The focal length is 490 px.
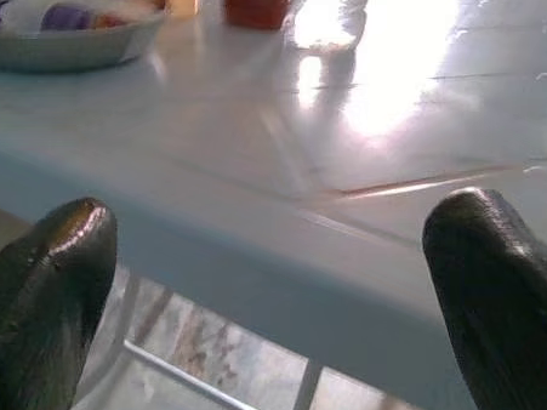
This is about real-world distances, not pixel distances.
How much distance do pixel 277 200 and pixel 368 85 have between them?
16.7 cm

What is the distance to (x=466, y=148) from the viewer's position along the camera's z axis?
10.40 inches

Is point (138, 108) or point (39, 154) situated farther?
point (138, 108)

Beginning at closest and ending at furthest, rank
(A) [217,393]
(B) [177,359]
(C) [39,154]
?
(C) [39,154], (A) [217,393], (B) [177,359]

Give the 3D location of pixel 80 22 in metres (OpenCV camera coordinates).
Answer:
(-0.125, -0.118, 0.308)

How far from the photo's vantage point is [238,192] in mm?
208

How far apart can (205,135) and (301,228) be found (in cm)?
8.8

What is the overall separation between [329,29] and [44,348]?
1.383 ft

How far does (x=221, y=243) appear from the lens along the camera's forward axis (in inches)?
7.14

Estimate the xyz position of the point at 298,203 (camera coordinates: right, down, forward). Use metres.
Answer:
(0.010, -0.001, 0.204)

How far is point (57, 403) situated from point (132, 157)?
167mm

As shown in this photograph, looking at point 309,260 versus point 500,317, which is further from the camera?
point 309,260

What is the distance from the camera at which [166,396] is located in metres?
0.998

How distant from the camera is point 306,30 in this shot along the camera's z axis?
0.432m

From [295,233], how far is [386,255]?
0.110 ft

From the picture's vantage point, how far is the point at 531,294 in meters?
0.072

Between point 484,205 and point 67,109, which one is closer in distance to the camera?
point 484,205

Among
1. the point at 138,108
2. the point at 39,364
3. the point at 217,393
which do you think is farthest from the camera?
the point at 217,393

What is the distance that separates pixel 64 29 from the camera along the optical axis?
0.303 metres

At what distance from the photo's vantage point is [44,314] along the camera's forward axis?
65 millimetres

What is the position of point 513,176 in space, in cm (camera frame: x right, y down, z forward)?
(11.2, -1.3, 24.1)

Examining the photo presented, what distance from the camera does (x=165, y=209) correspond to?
0.193m

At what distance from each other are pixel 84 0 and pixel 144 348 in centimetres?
90.3
